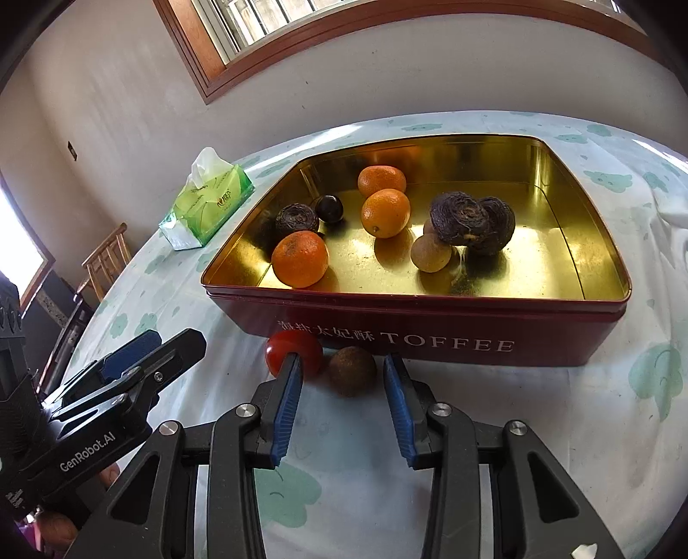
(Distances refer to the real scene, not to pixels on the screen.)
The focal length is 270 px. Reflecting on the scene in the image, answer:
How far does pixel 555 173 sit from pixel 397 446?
20.4cm

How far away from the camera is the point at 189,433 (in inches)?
2.63

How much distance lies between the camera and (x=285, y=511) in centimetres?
9.4

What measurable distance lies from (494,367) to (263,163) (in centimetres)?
53.1

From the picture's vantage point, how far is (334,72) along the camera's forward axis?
1.543 ft

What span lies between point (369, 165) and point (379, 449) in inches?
9.09

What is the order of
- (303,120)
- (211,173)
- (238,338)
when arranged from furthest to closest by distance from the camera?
(303,120)
(211,173)
(238,338)

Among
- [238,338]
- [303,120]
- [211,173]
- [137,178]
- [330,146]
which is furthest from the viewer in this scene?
[137,178]

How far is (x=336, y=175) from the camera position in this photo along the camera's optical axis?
250 mm

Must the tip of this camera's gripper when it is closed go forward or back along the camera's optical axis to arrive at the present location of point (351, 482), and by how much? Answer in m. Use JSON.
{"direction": "back", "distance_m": 0.031}

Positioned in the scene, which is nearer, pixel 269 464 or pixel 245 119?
pixel 269 464

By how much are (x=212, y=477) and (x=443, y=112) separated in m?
0.537

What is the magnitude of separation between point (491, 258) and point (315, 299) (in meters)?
0.119

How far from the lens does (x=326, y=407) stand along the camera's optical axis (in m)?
0.128

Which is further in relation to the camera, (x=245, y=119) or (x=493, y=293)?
(x=245, y=119)

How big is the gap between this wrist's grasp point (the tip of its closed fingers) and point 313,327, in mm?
25

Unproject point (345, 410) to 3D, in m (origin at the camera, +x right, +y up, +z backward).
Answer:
(0.001, -0.059, -0.124)

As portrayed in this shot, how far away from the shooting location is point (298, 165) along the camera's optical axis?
0.241 meters

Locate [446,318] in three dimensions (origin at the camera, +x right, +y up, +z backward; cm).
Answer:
(3.8, -0.9, -9.1)

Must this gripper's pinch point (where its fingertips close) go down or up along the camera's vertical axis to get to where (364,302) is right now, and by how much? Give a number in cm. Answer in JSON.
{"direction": "up", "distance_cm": 3.3}

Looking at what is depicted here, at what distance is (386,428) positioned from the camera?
0.364 ft

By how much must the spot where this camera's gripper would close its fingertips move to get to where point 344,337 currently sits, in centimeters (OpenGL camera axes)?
(0.0, 1.4, 0.0)

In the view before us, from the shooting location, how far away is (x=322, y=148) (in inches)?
16.31

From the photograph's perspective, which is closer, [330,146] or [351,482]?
[351,482]

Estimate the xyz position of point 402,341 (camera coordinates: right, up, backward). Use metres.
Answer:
(0.027, -0.022, -0.115)

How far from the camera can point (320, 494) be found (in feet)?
0.319

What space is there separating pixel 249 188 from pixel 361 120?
1.244 ft
